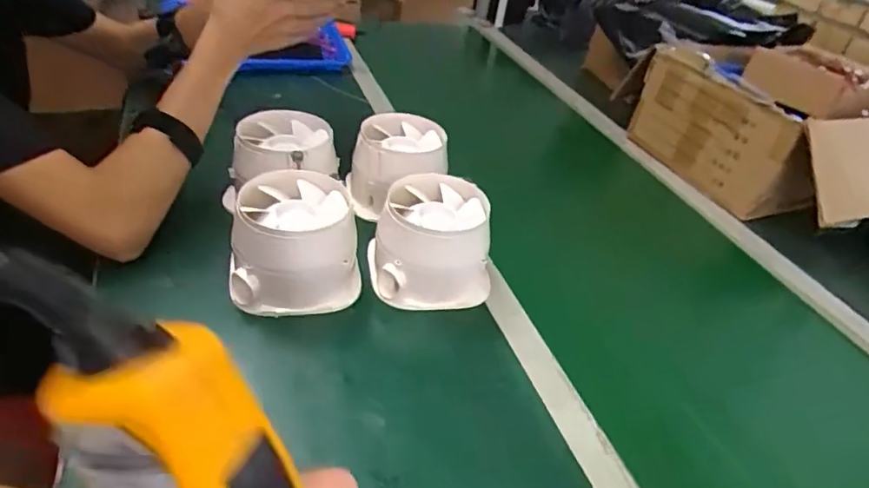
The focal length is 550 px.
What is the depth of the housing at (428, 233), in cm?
62.2
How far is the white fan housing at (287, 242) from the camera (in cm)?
59.3
